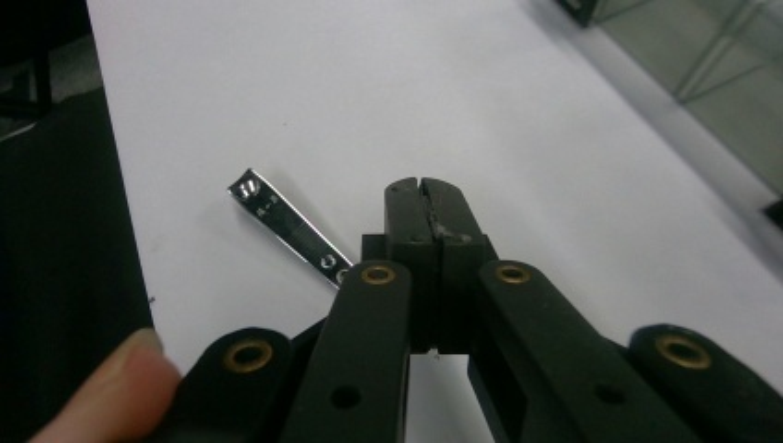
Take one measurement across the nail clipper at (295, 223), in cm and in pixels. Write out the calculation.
True size ≈ 1.0 cm
Opposite edges: (281, 238), (303, 216)
Apparent size = sqrt((303 - 281)^2 + (238 - 216)^2) = 31 px
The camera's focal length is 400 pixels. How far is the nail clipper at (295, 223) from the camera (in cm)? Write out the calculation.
Depth = focal length * true size / apparent size = 400 * 1.0 / 31 = 12.9 cm
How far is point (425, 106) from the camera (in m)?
0.156
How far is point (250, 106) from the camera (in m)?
0.168
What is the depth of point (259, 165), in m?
0.156
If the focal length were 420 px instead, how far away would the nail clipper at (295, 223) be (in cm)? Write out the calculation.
Depth = focal length * true size / apparent size = 420 * 1.0 / 31 = 13.5 cm
